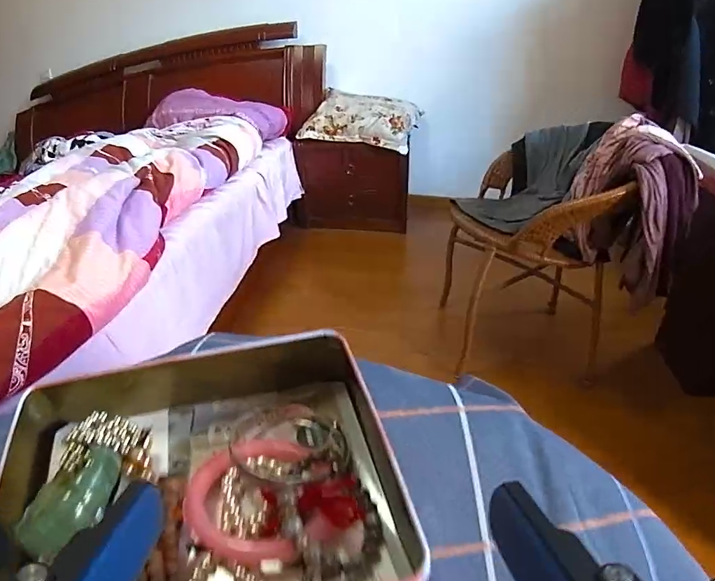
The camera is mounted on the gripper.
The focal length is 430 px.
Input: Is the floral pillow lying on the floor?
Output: No, it's on the bedside cabinet.
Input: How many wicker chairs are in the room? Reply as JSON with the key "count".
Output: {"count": 1}
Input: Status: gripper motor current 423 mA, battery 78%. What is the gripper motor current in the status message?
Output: The gripper motor current is 423 mA.
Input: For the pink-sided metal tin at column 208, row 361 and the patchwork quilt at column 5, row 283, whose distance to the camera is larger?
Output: the patchwork quilt
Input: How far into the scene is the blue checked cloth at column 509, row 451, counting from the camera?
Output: 221 mm
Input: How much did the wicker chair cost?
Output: The photo doesn't show what the chair cost, so I can't tell.
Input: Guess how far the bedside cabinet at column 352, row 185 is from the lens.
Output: 1981 mm
